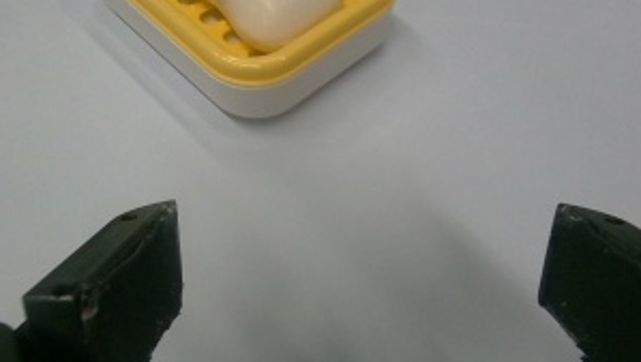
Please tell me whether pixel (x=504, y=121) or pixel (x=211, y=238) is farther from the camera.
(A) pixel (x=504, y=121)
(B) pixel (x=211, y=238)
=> (A)
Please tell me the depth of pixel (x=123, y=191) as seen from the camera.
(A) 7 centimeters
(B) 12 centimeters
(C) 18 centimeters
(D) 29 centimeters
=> (C)
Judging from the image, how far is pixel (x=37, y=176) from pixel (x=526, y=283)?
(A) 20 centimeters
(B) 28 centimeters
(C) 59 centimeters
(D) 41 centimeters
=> (A)
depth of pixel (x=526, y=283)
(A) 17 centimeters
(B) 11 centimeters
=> (A)
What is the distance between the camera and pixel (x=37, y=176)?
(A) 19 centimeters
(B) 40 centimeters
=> (A)
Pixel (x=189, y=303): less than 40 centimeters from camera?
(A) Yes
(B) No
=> (A)
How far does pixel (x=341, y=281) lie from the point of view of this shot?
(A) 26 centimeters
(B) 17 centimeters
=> (B)
